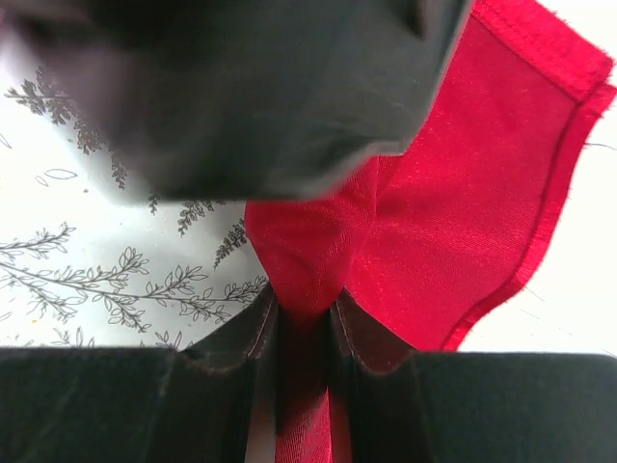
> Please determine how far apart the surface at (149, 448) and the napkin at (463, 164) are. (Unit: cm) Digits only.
14.5
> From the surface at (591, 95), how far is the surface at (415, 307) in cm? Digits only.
11.3
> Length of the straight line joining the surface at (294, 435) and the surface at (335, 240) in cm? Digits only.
6.3
